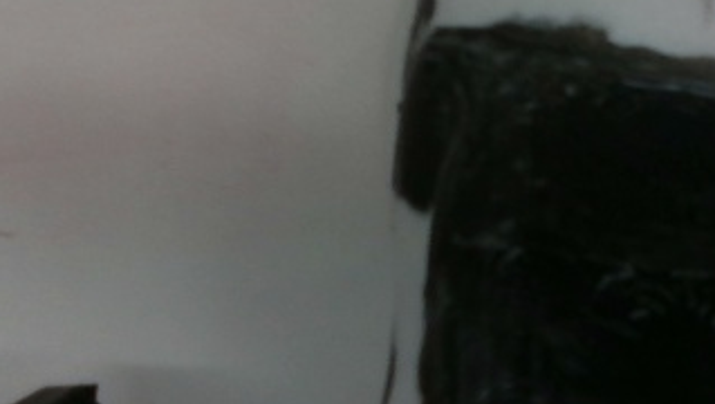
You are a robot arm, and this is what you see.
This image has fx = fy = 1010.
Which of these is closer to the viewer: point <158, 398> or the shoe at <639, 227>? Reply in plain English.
Looking at point <158, 398> and the shoe at <639, 227>, the camera sits closer to the shoe at <639, 227>.

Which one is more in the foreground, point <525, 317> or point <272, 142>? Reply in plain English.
In the depth comparison of point <525, 317> and point <272, 142>, the closer one is point <525, 317>.

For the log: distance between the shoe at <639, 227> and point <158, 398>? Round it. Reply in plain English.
A string stretched from the shoe at <639, 227> to point <158, 398> would measure 8 cm.

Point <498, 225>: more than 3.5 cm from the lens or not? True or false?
True.

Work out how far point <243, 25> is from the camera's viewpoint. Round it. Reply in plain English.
The range from the camera to point <243, 25> is 13 cm.

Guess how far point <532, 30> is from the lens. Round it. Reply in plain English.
The camera sees point <532, 30> at a depth of 8 cm.

